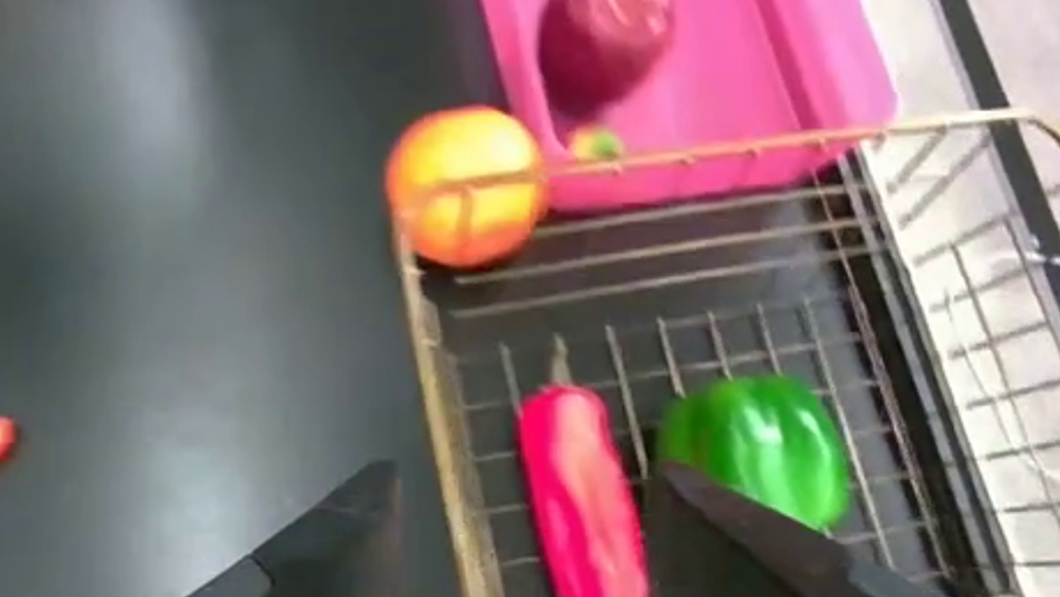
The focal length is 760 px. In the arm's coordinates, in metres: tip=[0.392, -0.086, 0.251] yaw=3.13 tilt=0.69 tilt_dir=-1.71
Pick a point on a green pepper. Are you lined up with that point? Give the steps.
Green pepper: pixel (759, 443)
Where the gripper would land, going straight down: (462, 564)
Gap right in the picture ~ 0.127 m
Gap up in the picture ~ 0.053 m
Picture right, in the arm's axes = (cos(yaw), sin(yaw)) = (cos(3.13), sin(3.13)) = (-1.000, 0.012)
Picture up, in the arm's axes = (-sin(yaw), cos(yaw)) = (-0.012, -1.000)
Move = gap right * picture right + gap up * picture up = 0.127 * (-1.000, 0.012) + 0.053 * (-0.012, -1.000) = (-0.128, -0.051) m
New position = tip + move = (0.392, -0.086) + (-0.128, -0.051) = (0.264, -0.137) m
Distance to move = sqrt((-0.128)**2 + (-0.051)**2) = 0.138 m
Lined up (within 0.02 m)? 0.138 >= 0.02, so no
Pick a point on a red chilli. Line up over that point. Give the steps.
Red chilli: pixel (579, 517)
Where the gripper would land, going straight down: (462, 564)
Gap right in the picture ~ 0.061 m
Gap up in the picture ~ 0.028 m
Picture right, in the arm's axes = (cos(yaw), sin(yaw)) = (cos(3.13), sin(3.13)) = (-1.000, 0.012)
Picture up, in the arm's axes = (-sin(yaw), cos(yaw)) = (-0.012, -1.000)
Move = gap right * picture right + gap up * picture up = 0.061 * (-1.000, 0.012) + 0.028 * (-0.012, -1.000) = (-0.061, -0.027) m
New position = tip + move = (0.392, -0.086) + (-0.061, -0.027) = (0.331, -0.113) m
Distance to move = sqrt((-0.061)**2 + (-0.027)**2) = 0.067 m
Already lined up (within 0.02 m)? 0.067 >= 0.02, so no
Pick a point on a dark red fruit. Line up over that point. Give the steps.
Dark red fruit: pixel (602, 19)
Where the gripper would land, going straight down: (462, 564)
Gap right in the picture ~ 0.068 m
Gap up in the picture ~ 0.254 m
Picture right, in the arm's axes = (cos(yaw), sin(yaw)) = (cos(3.13), sin(3.13)) = (-1.000, 0.012)
Picture up, in the arm's axes = (-sin(yaw), cos(yaw)) = (-0.012, -1.000)
Move = gap right * picture right + gap up * picture up = 0.068 * (-1.000, 0.012) + 0.254 * (-0.012, -1.000) = (-0.071, -0.253) m
New position = tip + move = (0.392, -0.086) + (-0.071, -0.253) = (0.321, -0.339) m
Distance to move = sqrt((-0.071)**2 + (-0.253)**2) = 0.263 m
Already lined up (within 0.02 m)? 0.263 >= 0.02, so no
